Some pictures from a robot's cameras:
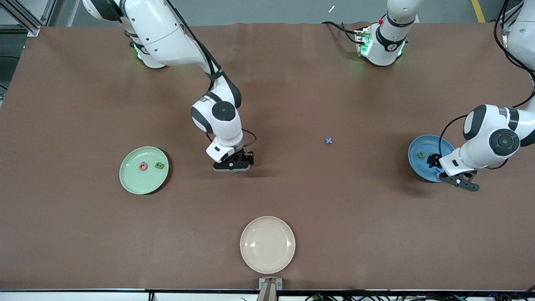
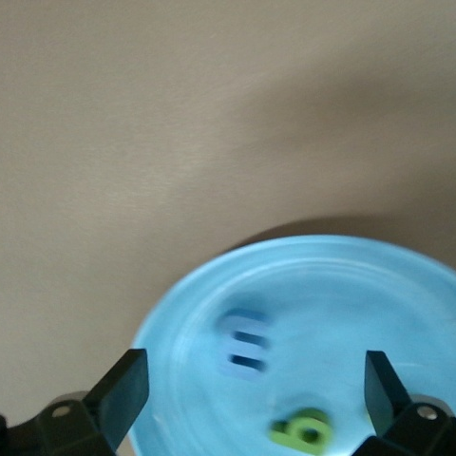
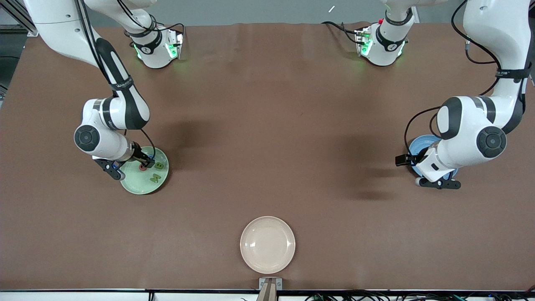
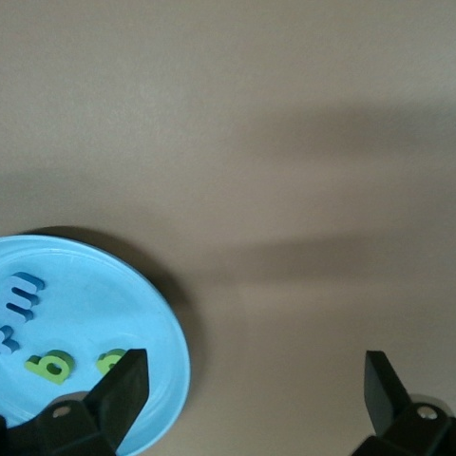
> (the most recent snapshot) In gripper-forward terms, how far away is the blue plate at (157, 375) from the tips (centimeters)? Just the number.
12.8
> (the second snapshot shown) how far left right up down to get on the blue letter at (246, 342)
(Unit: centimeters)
left 0.7 / up 0.4
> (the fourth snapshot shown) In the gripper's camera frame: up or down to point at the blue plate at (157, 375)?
down
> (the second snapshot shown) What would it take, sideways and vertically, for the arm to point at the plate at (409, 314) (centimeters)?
right 7.4 / up 2.0
